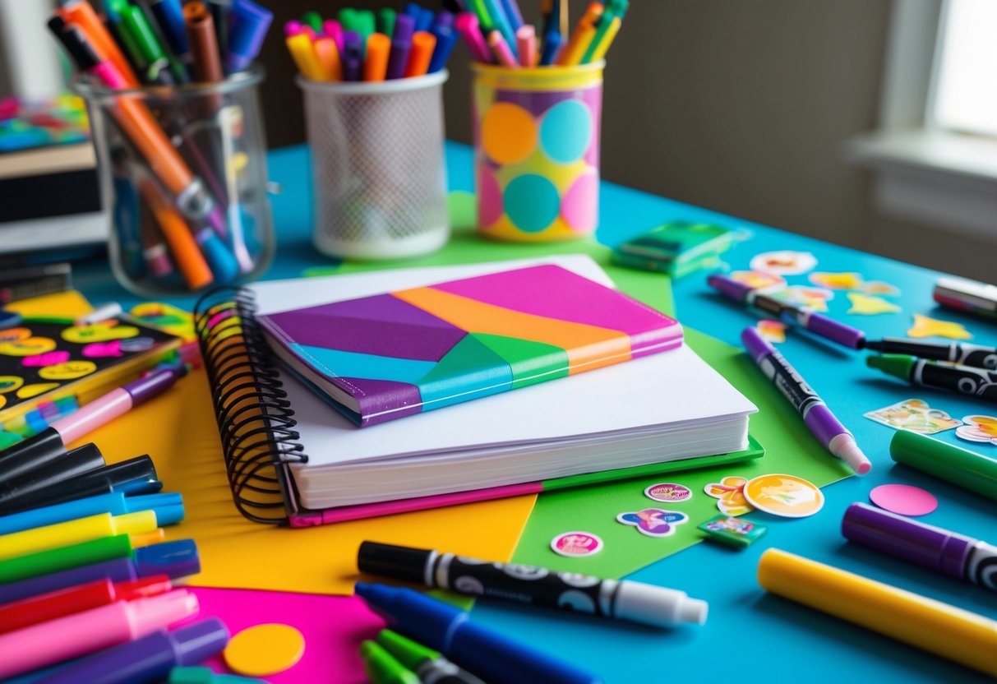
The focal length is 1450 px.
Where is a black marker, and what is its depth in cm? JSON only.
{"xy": [533, 586], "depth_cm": 47.9}
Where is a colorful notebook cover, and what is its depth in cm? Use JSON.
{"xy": [463, 339], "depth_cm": 57.6}
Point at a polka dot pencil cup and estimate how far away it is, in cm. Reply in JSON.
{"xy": [537, 151], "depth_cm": 75.3}
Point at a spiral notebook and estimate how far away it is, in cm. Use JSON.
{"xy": [450, 439], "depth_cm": 52.4}
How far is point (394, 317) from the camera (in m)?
0.597
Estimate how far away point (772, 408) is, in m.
0.585
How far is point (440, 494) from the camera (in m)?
0.528
